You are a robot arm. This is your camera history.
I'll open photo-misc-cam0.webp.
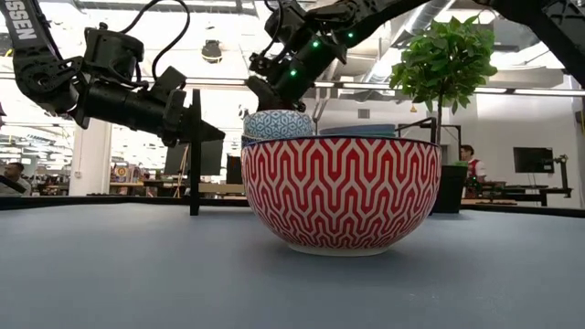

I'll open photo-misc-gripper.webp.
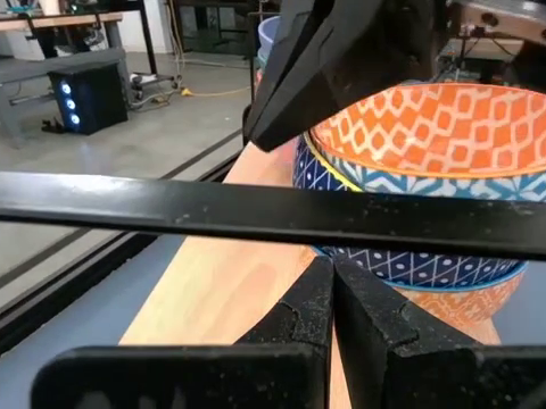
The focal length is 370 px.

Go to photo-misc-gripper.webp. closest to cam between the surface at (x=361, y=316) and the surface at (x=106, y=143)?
The surface at (x=361, y=316)
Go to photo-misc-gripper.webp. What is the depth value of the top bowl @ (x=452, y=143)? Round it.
0.2 m
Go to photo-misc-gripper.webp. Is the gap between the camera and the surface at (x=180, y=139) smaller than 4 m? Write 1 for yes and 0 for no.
1
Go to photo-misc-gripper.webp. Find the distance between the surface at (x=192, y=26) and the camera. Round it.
4.1 m
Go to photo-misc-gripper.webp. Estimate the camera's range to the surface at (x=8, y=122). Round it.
2.4 m
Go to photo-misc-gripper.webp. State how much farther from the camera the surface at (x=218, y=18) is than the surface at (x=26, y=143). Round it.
1.5 m
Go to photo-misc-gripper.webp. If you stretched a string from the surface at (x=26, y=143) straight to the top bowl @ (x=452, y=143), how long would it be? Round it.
3.0 m
